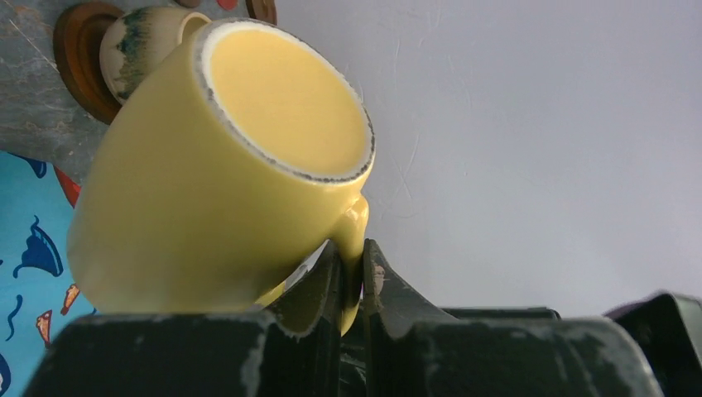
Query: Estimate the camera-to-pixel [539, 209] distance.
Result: Its depth is about 70.9 centimetres.
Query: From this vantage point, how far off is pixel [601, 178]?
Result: Roughly 67.8 centimetres from the viewpoint.
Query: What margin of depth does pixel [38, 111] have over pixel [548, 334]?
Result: Approximately 23.4 centimetres.
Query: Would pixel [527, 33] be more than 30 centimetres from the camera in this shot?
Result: Yep
